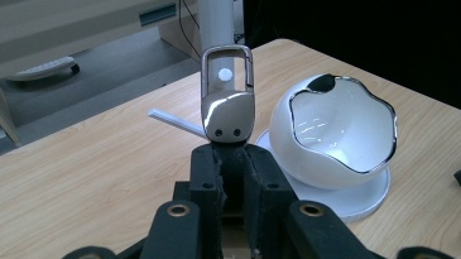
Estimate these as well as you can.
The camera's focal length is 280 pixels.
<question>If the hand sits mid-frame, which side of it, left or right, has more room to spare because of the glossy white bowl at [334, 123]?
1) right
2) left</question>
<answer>2) left</answer>
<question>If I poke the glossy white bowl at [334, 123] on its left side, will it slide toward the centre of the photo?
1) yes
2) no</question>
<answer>2) no</answer>
